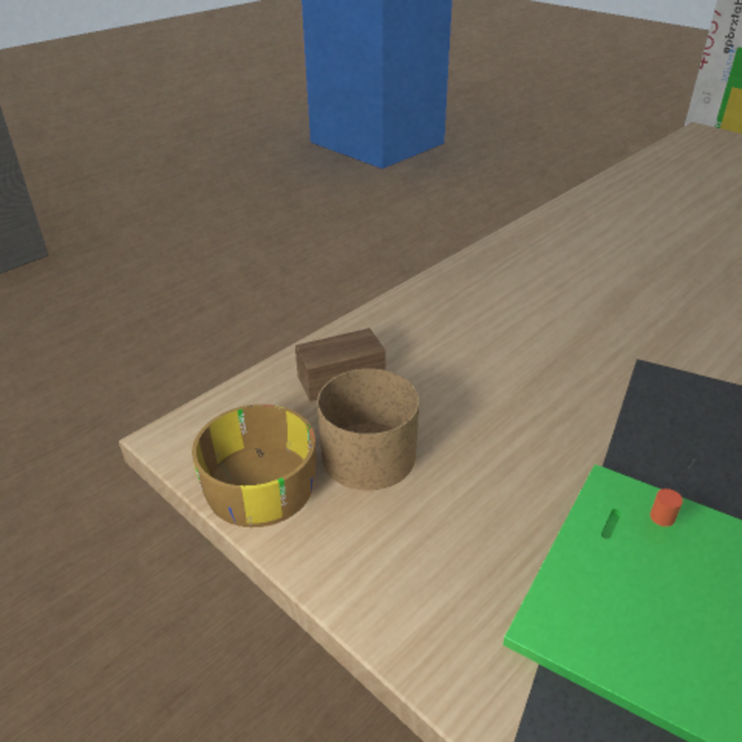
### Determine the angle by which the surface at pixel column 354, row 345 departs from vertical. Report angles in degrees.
approx. 90 deg

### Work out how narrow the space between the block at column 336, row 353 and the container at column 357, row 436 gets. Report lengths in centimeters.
approx. 5 cm

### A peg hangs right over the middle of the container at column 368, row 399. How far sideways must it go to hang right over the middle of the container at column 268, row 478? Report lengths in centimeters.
approx. 9 cm

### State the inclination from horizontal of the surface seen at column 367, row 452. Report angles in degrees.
approx. 89 deg

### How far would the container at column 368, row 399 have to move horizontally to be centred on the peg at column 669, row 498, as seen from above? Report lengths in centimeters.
approx. 23 cm

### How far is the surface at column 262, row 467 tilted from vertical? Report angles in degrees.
approx. 90 deg

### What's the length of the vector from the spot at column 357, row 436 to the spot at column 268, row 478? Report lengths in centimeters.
approx. 9 cm

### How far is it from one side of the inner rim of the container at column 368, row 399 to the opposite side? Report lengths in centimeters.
approx. 8 cm

